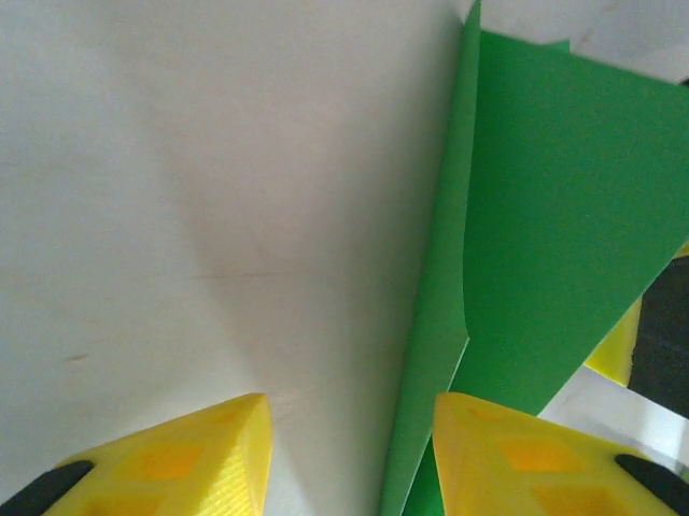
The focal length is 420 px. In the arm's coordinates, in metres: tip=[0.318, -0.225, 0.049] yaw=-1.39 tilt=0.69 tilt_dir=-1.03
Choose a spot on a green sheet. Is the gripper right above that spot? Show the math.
Green sheet: pixel (577, 214)
Where the gripper would land: (283, 364)
Gap right in the picture ≈ 0.071 m
Gap up in the picture ≈ 0.040 m
Picture right, in the arm's axes = (cos(yaw), sin(yaw)) = (cos(-1.39), sin(-1.39)) = (0.180, -0.984)
Picture up, in the arm's axes = (-sin(yaw), cos(yaw)) = (0.984, 0.180)
Move = gap right · picture right + gap up · picture up = 0.071 · (0.180, -0.984) + 0.040 · (0.984, 0.180) = (0.052, -0.063) m
New position = tip + move = (0.318, -0.225) + (0.052, -0.063) = (0.370, -0.288) m
Distance to move = √(0.052² + (-0.063)²) = 0.082 m
Lined up (within 0.02 m)? 0.082 ≥ 0.02, so no
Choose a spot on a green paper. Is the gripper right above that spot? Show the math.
Green paper: pixel (436, 344)
Where the gripper would land: (283, 364)
Gap right in the picture ≈ 0.037 m
Gap up in the picture ≈ 0.003 m
Picture right, in the arm's axes = (cos(yaw), sin(yaw)) = (cos(-1.39), sin(-1.39)) = (0.180, -0.984)
Picture up, in the arm's axes = (-sin(yaw), cos(yaw)) = (0.984, 0.180)
Move = gap right · picture right + gap up · picture up = 0.037 · (0.180, -0.984) + 0.003 · (0.984, 0.180) = (0.010, -0.036) m
New position = tip + move = (0.318, -0.225) + (0.010, -0.036) = (0.328, -0.261) m
Distance to move = √(0.010² + (-0.036)²) = 0.037 m
Lined up (within 0.02 m)? 0.037 ≥ 0.02, so no
